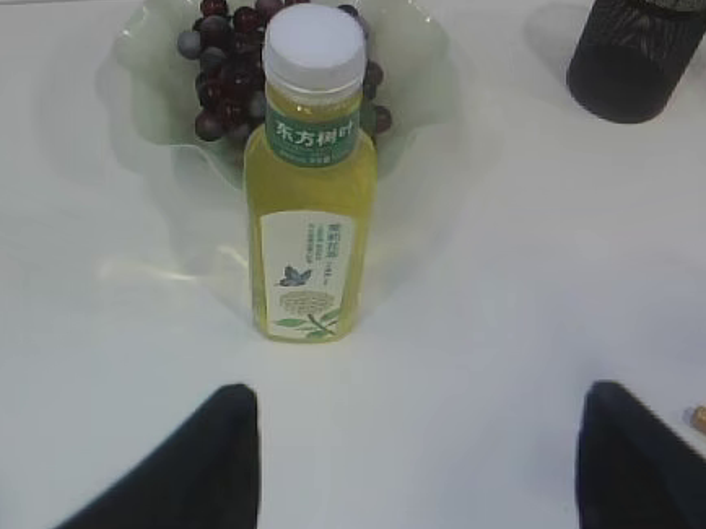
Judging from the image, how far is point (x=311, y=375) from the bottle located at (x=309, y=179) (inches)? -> about 5.7in
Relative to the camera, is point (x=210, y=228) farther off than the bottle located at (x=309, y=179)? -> yes
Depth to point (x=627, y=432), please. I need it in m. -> about 0.099m
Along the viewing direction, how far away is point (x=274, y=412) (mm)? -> about 442mm
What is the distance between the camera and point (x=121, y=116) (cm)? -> about 55.3cm
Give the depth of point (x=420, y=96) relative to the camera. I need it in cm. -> about 53.6cm
